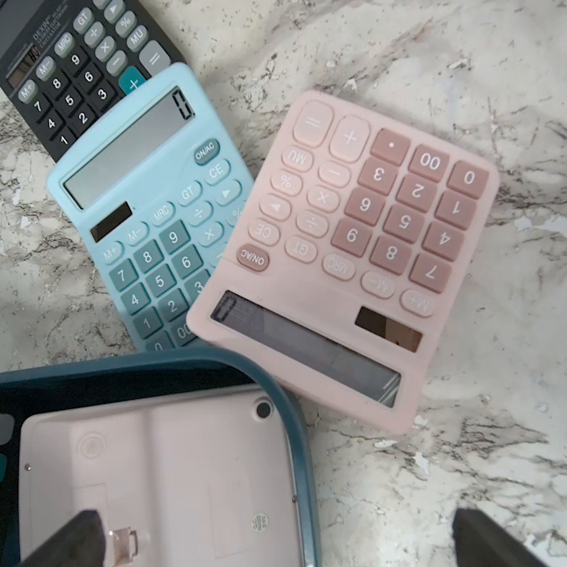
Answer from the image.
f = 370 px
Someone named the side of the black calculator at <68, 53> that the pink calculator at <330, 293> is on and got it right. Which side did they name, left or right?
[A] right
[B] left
A
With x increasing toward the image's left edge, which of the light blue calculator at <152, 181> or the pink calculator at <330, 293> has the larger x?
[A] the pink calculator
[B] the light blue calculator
B
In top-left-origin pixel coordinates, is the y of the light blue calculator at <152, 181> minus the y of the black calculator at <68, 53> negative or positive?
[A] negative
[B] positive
B
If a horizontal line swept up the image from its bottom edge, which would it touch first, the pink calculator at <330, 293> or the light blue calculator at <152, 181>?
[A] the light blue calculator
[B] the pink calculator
B
